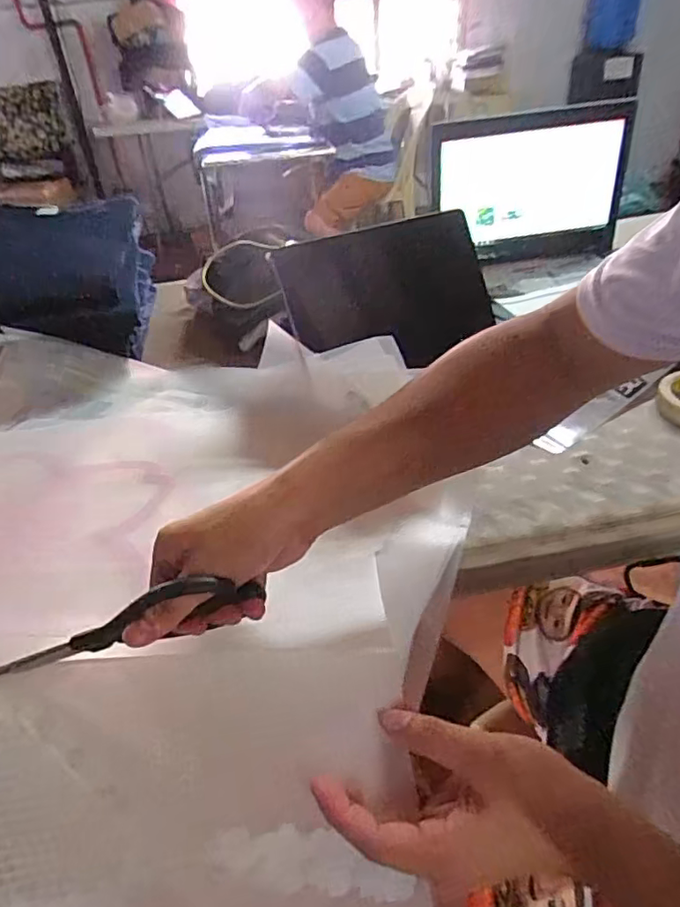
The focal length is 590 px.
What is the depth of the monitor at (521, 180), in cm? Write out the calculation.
Edges: (431, 177), (624, 177)
Physical size ≈ 29.9 cm
Size in pixels = 624 − 431 = 193 px
Depth = focal length × physical size ÷ size in pixels = 590 × 29.9 ÷ 193 = 91.4 cm
